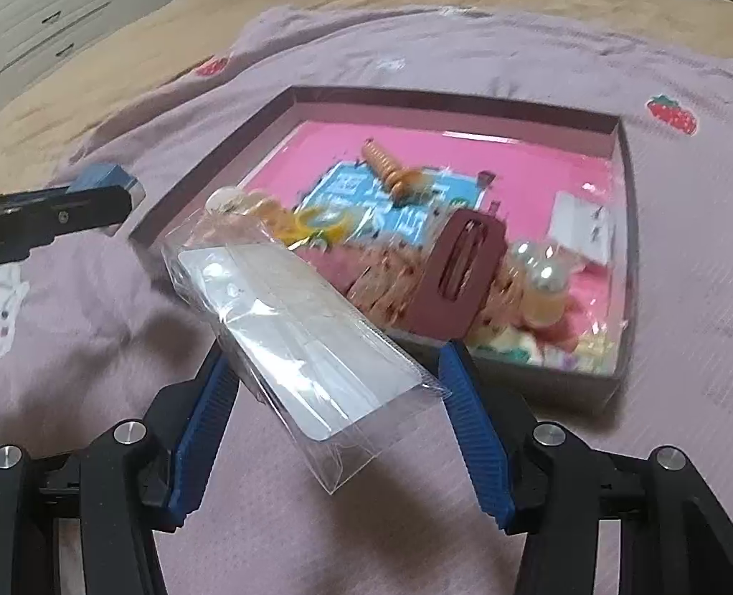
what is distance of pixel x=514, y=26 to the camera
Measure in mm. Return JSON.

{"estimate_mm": 485}

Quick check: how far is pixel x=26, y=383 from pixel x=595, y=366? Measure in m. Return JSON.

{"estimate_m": 0.365}

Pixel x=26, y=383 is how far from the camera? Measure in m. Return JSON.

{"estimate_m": 0.246}

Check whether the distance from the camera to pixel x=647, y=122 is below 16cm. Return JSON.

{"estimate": false}

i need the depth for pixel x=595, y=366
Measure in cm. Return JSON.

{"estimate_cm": 20.2}

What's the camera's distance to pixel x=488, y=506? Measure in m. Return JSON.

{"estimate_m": 0.075}

